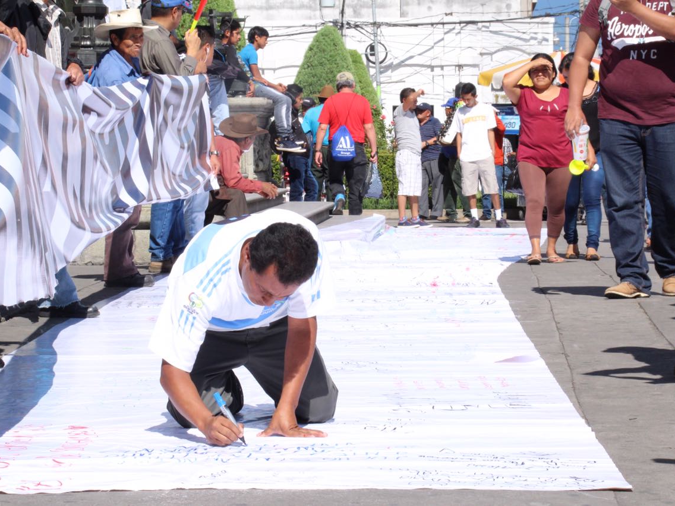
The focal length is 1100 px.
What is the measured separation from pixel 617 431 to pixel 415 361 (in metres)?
1.52

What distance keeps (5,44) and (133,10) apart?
107 inches

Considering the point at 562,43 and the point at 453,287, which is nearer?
the point at 453,287

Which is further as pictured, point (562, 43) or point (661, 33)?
point (562, 43)

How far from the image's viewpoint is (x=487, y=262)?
9.60 meters

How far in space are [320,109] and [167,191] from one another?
329 inches

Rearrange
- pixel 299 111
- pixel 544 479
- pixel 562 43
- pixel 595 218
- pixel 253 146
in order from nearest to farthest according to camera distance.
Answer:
pixel 544 479 < pixel 595 218 < pixel 253 146 < pixel 299 111 < pixel 562 43

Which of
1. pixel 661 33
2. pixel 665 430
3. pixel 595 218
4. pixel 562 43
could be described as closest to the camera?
pixel 665 430

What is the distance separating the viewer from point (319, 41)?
33.1 m

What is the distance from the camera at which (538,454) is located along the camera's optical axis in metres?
3.72

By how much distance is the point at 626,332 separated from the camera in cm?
613

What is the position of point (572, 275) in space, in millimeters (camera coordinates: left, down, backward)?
(-1896, 185, -8846)

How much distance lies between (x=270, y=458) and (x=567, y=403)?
1.39m

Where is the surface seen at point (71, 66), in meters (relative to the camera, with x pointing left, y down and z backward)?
(1.59, -1.11, -6.51)

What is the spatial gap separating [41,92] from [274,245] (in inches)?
123

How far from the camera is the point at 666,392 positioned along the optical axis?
15.4ft

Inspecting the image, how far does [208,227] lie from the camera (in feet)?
12.6

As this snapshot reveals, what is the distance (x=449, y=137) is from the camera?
15.0m

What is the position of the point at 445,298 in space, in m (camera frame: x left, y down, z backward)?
(-0.75, 0.31, -7.57)

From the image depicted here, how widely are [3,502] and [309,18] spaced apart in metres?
41.3

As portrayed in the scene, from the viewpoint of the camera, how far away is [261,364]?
4159 mm

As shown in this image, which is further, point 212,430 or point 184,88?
point 184,88

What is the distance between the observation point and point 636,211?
23.5 ft
